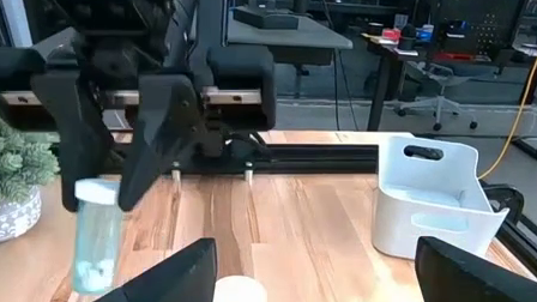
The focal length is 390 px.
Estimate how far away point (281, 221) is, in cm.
50.2
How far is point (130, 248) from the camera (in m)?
0.431
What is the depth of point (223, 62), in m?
0.248
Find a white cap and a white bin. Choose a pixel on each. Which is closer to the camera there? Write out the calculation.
White cap: at (97, 191), depth ≈ 20.7 cm
White bin: at (414, 189), depth ≈ 59.0 cm
Depths: 20.7 < 59.0
Closer to the camera: white cap
